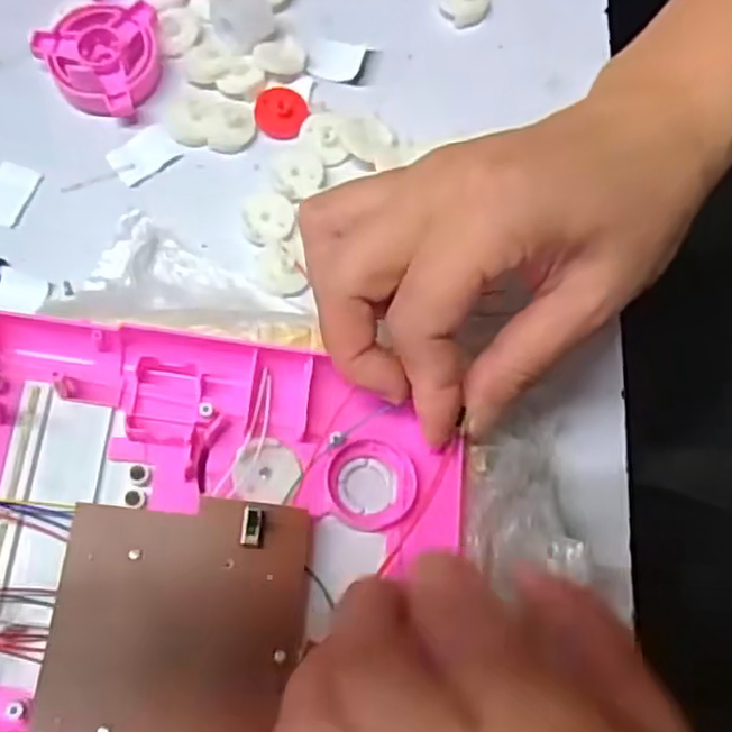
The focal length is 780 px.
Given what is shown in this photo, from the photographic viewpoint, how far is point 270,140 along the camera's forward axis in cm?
34.3

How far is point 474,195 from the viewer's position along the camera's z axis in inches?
8.58

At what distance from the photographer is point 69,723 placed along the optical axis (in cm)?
21.2

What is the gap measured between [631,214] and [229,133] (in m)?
0.187

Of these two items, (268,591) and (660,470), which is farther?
(660,470)

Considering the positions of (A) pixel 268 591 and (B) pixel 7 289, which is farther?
(B) pixel 7 289

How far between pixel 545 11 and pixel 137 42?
7.35 inches

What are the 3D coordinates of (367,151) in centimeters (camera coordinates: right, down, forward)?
(0.0, -9.2, 33.8)

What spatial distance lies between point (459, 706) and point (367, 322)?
116 millimetres

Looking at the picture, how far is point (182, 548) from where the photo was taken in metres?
0.237

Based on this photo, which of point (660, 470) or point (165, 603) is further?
point (660, 470)

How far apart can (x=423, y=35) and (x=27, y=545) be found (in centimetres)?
27.8

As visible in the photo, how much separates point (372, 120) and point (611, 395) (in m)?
0.153

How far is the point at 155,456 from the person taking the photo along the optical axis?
0.254 meters

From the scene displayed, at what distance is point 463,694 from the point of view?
0.175 meters

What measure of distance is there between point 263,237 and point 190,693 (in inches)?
7.15

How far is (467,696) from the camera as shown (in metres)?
0.175

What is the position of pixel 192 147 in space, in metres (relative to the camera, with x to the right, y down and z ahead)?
(-0.077, -0.096, 0.343)

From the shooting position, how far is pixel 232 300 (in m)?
0.313

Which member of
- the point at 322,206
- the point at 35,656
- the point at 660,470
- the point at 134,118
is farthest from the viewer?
the point at 134,118

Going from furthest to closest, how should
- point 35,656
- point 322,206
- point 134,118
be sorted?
point 134,118 → point 322,206 → point 35,656

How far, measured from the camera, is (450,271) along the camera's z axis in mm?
221

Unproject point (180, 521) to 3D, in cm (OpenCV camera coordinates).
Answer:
(-5.9, 4.9, 24.0)
